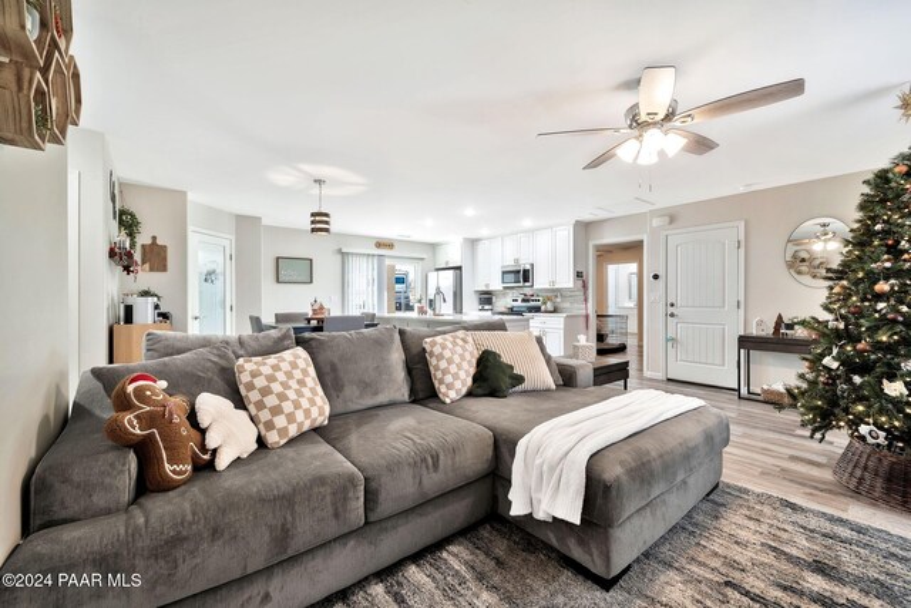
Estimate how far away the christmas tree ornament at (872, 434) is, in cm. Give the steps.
Edges: (858, 433), (885, 436)
Actual size ≈ 16.3 cm
Size in the image = √((885 - 858)² + (436 - 433)²) = 27 px
Focal length ≈ 390 px
Depth = focal length · actual size / size in the image = 390 · 16.3 / 27 = 235.4 cm
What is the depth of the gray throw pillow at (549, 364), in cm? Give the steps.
Edges: (538, 335), (560, 386)
Actual size ≈ 40.5 cm
Size in the image = √((560 - 538)² + (386 - 335)²) = 56 px
Depth = focal length · actual size / size in the image = 390 · 40.5 / 56 = 282.1 cm
